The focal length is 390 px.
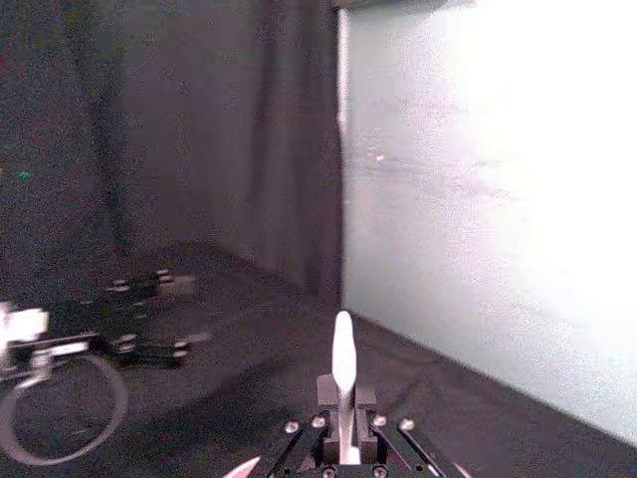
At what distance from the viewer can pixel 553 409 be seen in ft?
1.304

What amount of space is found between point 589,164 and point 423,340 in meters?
0.490

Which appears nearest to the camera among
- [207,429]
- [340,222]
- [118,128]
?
[207,429]

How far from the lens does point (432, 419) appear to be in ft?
1.286

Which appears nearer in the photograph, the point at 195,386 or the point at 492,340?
the point at 195,386

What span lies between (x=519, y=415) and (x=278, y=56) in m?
0.754

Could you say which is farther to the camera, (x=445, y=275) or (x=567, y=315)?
(x=445, y=275)

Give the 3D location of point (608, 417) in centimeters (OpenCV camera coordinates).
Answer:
(49.7, 30.4, 66.4)

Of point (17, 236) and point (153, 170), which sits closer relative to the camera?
point (17, 236)

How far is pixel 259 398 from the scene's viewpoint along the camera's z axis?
42.2cm

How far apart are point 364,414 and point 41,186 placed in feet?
2.461

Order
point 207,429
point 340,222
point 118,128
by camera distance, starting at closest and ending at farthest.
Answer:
point 207,429
point 118,128
point 340,222

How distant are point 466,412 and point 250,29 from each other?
2.490 ft

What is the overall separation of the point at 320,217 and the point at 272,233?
4.87 inches

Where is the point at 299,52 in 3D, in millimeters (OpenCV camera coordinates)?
(-39, -391, 813)

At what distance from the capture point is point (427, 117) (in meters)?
0.754

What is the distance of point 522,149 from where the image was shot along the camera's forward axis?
653 millimetres

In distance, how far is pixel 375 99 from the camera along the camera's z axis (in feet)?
2.705

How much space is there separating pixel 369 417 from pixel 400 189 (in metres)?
0.743

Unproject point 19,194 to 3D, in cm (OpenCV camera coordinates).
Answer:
(-50.8, -7.7, 66.0)

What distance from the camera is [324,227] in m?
0.941

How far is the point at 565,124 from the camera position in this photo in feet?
1.970

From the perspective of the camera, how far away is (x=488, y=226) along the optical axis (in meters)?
0.725
